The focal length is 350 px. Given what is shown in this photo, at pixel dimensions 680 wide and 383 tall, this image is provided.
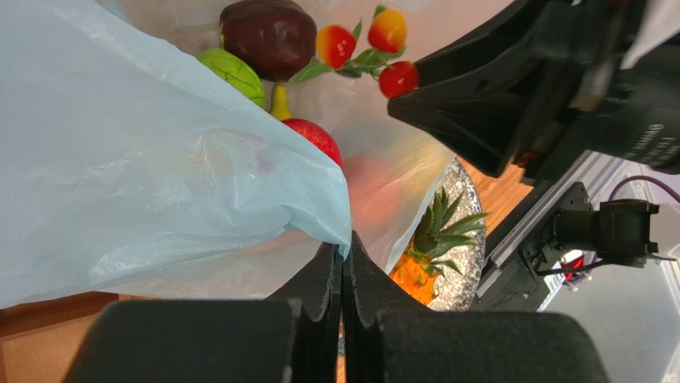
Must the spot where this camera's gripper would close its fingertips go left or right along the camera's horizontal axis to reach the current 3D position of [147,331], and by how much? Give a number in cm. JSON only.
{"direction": "left", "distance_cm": 1.7}

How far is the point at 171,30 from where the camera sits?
30.5 centimetres

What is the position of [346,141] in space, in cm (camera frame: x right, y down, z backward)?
(0.1, -5.4, -34.8)

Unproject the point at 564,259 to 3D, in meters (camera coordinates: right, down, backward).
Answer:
(0.365, 0.107, -0.566)

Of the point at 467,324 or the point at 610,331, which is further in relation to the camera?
the point at 610,331

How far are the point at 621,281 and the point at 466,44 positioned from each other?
699 millimetres

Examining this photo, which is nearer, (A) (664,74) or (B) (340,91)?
(A) (664,74)

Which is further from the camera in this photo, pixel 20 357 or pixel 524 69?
pixel 20 357

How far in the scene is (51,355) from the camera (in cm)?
26.2

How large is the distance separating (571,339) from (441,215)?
0.344m

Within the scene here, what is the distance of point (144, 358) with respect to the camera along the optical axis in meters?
0.030

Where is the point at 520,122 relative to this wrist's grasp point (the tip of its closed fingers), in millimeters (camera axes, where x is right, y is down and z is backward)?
(84, -53, -14)

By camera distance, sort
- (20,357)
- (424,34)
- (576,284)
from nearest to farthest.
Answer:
1. (20,357)
2. (424,34)
3. (576,284)

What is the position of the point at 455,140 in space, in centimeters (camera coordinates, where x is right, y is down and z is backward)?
(6.7, -3.3, -20.7)

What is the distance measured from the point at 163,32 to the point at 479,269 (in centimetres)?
44.1

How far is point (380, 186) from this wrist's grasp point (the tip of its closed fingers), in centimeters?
15.3

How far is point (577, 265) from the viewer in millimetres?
580

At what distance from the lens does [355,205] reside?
0.290 metres

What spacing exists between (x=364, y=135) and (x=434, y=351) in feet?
1.061

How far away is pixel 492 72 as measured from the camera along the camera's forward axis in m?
0.154

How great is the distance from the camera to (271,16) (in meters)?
0.288

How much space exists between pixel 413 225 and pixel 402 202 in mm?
24

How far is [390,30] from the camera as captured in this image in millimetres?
204

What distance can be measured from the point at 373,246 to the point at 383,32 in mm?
144

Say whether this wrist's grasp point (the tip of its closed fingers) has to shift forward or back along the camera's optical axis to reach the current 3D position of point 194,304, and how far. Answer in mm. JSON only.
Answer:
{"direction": "back", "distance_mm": 115}

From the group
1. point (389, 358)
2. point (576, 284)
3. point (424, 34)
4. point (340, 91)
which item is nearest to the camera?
point (389, 358)

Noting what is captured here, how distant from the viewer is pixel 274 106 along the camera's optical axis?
339mm
